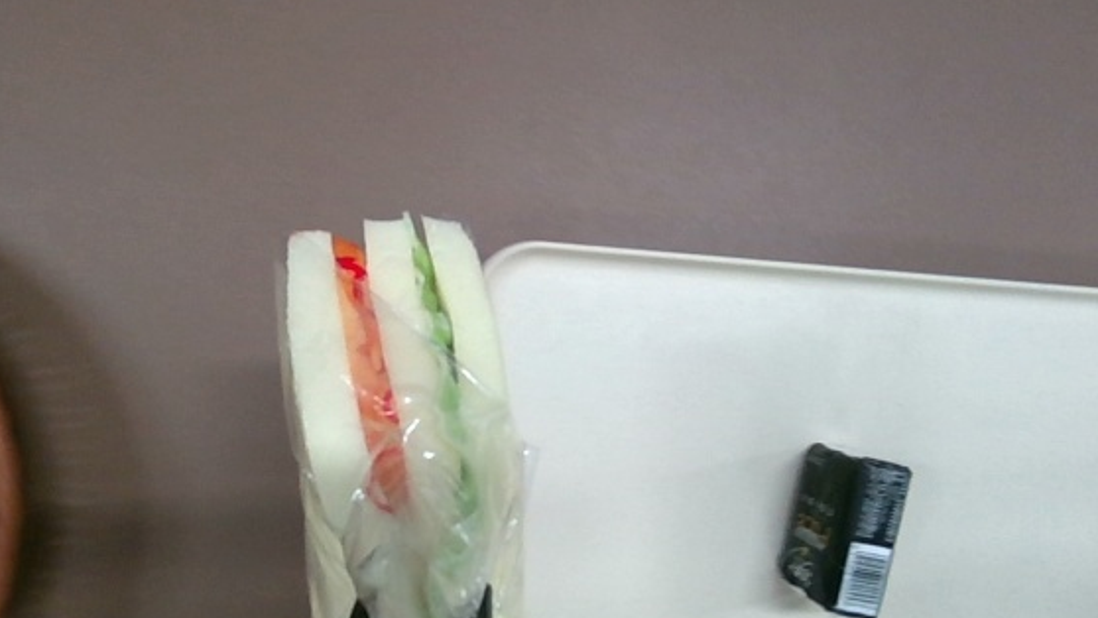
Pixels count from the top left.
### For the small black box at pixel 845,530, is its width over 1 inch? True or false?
true

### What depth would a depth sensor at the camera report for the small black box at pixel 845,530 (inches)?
14 inches

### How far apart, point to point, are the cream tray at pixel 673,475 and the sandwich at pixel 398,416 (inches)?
10 inches

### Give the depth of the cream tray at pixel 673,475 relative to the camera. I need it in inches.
15 inches

